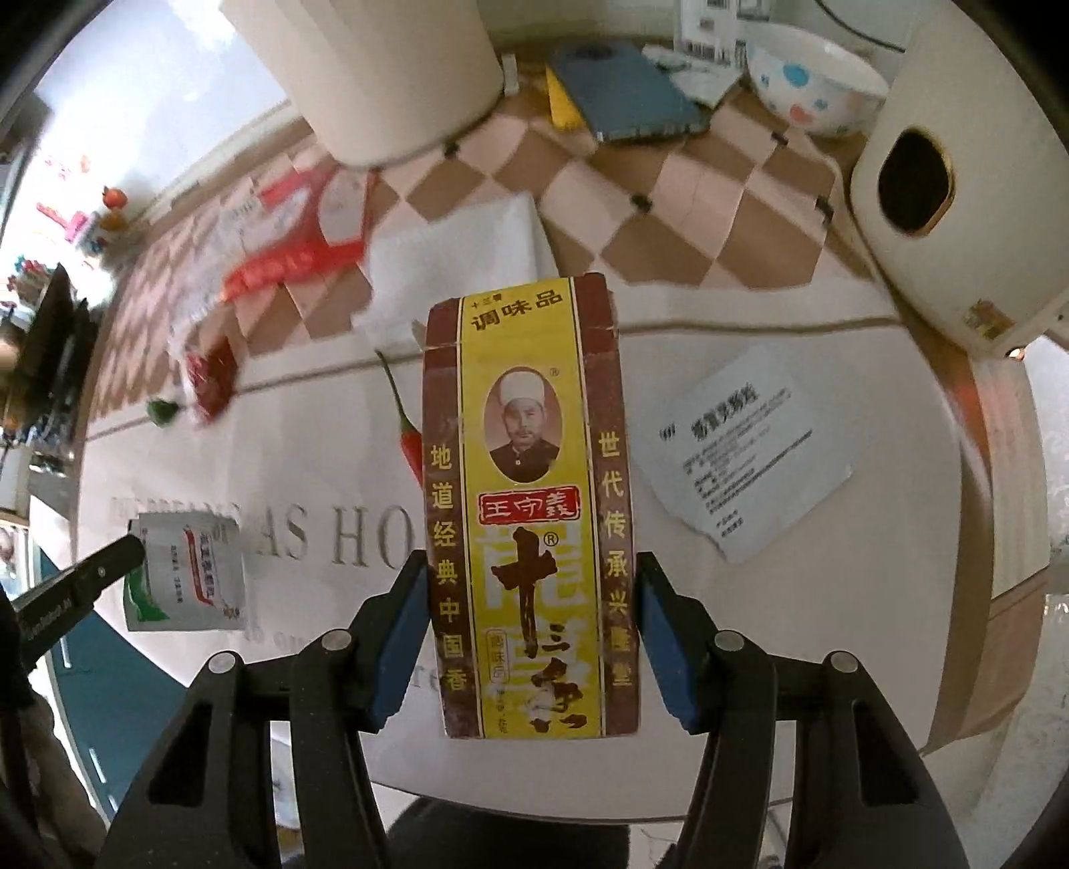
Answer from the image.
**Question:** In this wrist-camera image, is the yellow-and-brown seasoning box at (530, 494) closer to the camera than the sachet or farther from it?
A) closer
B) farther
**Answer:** A)

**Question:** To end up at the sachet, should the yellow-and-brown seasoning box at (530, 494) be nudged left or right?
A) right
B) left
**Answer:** B)

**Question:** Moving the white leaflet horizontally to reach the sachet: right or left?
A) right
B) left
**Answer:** B)

